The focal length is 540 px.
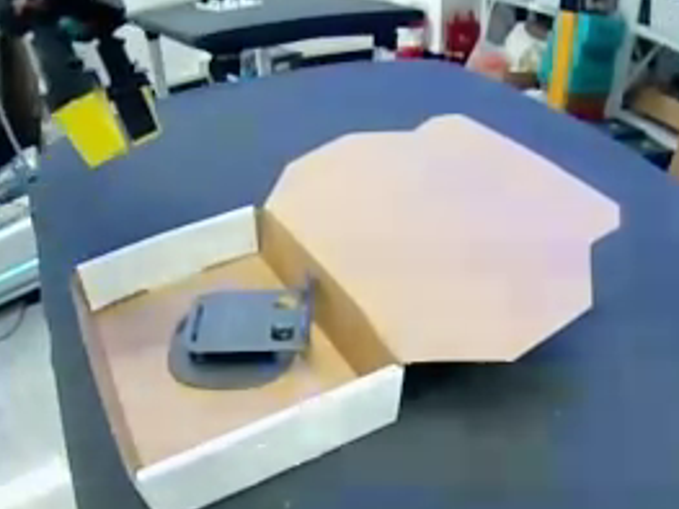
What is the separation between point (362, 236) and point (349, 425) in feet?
0.448

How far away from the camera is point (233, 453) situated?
0.783 ft

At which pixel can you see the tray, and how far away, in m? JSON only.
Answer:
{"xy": [274, 445], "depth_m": 0.250}

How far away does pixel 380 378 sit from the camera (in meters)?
0.265

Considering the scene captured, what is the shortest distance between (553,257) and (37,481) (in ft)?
4.134

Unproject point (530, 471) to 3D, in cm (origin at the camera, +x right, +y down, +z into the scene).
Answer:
(10.5, 11.2, 26.2)

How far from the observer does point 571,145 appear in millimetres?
644

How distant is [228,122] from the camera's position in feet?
2.309

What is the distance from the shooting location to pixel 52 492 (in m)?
1.051

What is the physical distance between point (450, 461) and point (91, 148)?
0.821 feet

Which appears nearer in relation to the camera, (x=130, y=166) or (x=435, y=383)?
(x=435, y=383)

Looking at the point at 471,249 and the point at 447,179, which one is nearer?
the point at 471,249

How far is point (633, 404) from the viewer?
11.81 inches

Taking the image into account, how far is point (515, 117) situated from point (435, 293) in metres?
0.497

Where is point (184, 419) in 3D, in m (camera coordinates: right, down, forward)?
(-0.091, 0.093, 0.295)

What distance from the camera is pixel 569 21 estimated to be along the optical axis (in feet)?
3.643

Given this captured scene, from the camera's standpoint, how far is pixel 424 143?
0.441m

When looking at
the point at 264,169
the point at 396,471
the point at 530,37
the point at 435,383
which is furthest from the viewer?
the point at 530,37
